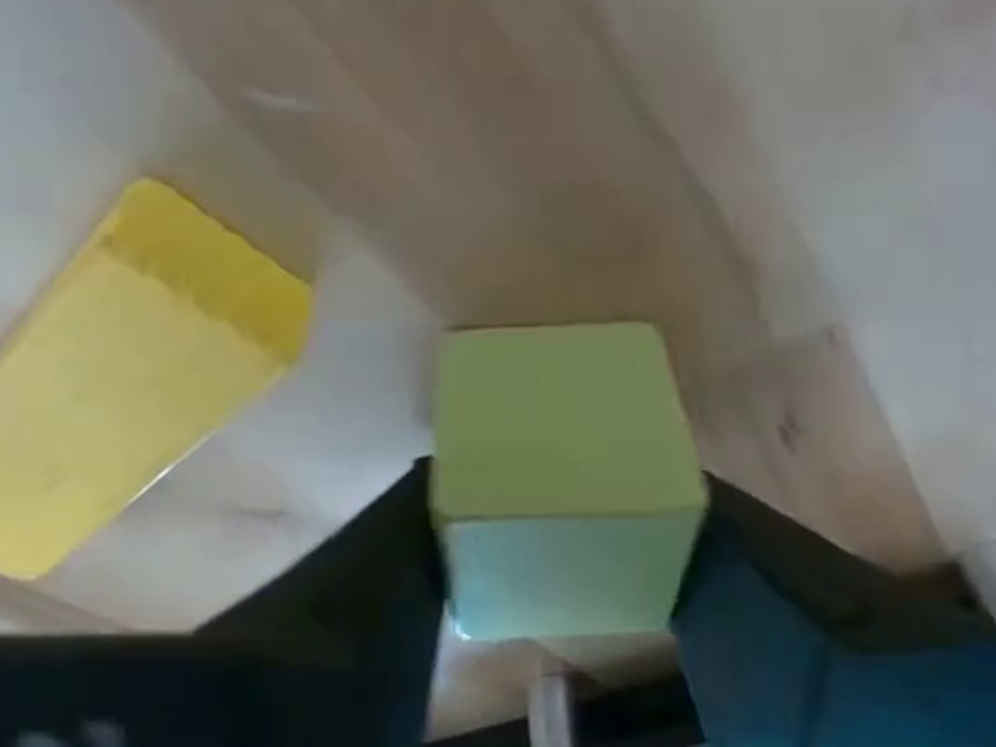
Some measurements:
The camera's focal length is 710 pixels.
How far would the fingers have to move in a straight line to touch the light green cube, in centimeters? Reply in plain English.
approx 3 cm
